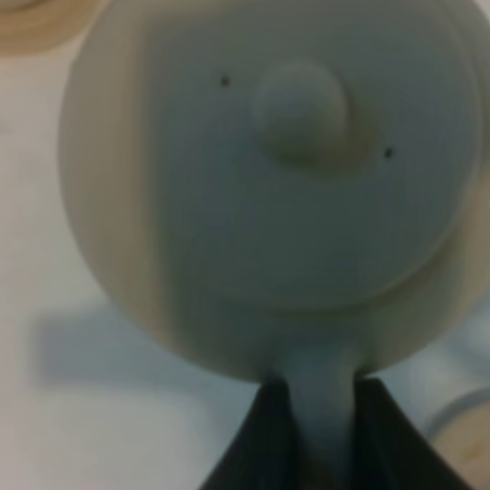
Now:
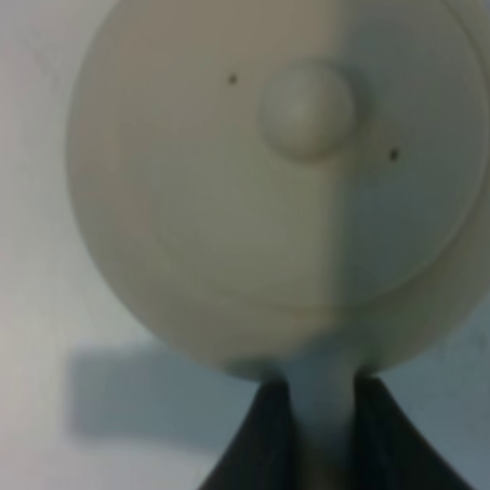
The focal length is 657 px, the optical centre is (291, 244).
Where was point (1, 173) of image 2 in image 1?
out of view
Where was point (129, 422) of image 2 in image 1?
out of view
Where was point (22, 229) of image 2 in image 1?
out of view
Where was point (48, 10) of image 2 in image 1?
out of view
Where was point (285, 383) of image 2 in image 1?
on the gripper
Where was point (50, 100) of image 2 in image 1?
out of view
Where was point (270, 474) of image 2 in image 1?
on the gripper
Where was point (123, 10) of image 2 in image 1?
out of view
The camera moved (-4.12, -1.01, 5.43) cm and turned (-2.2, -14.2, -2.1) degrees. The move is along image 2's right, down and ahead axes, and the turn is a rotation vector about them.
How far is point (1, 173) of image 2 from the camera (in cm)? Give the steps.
Match in image 1: out of view, so can't triangulate
Depth by eye: about 16.6 cm
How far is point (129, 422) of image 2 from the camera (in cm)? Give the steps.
Match in image 1: out of view, so can't triangulate
Depth by eye: about 17.2 cm
